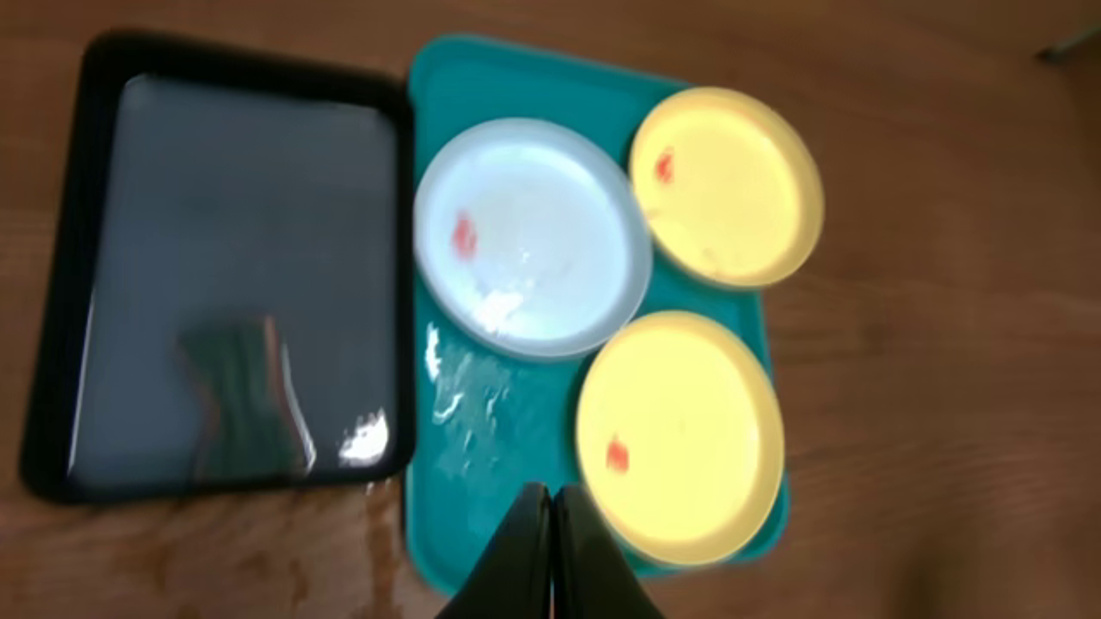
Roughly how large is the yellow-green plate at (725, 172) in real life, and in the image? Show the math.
Actual size ~ 18.4 cm
Edge pixels: (681, 93), (775, 280)
Apparent size = sqrt((775 - 681)**2 + (280 - 93)**2) = 209 px
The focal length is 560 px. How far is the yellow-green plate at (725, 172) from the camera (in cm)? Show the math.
Distance = focal length * actual size / apparent size = 560 * 18.4 / 209 = 49.3 cm
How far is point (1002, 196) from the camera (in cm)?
69.8
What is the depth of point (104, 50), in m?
0.319
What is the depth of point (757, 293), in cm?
49.0
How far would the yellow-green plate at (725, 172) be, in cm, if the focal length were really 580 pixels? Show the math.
Distance = focal length * actual size / apparent size = 580 * 18.4 / 209 = 51.1 cm
